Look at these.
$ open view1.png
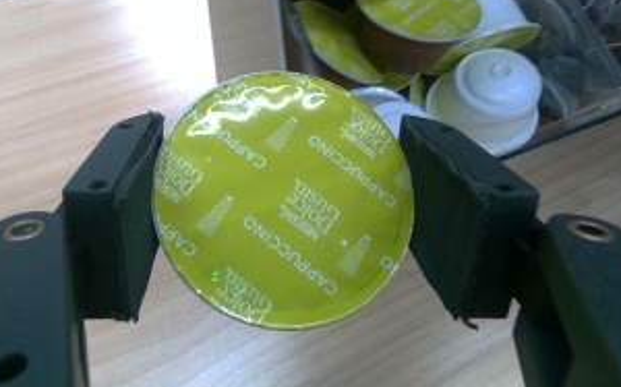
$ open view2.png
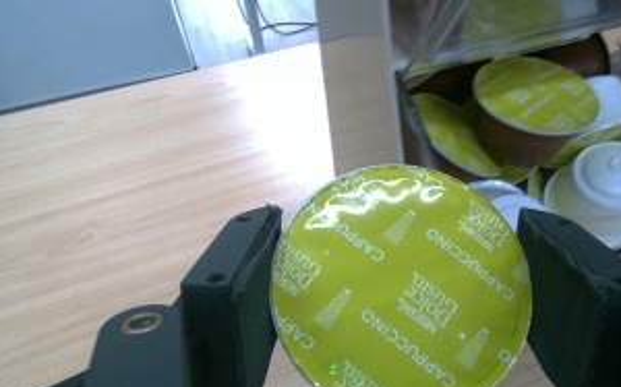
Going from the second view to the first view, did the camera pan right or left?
right
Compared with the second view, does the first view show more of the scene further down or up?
down
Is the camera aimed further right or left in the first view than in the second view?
right
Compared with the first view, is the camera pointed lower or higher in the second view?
higher
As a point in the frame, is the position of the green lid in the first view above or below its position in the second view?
above
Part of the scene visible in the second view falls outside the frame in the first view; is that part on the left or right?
left
